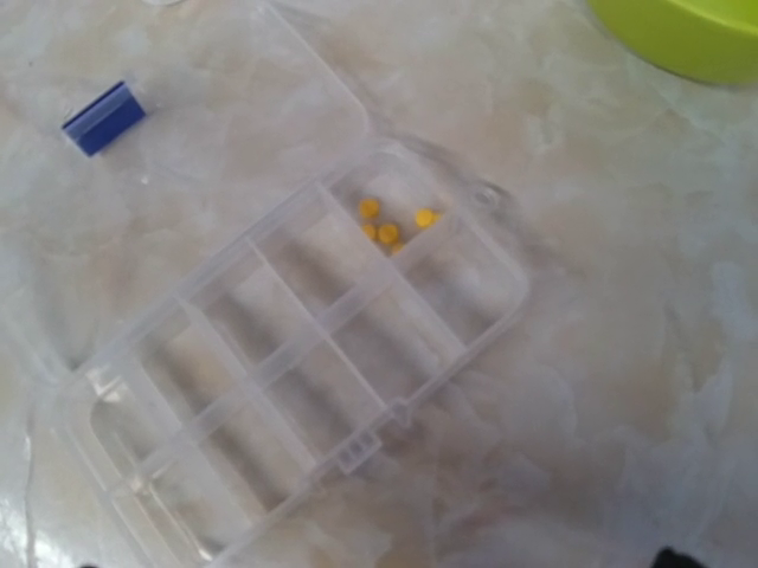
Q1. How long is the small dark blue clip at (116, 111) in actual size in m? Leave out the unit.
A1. 0.024

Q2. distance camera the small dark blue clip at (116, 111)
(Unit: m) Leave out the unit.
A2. 0.185

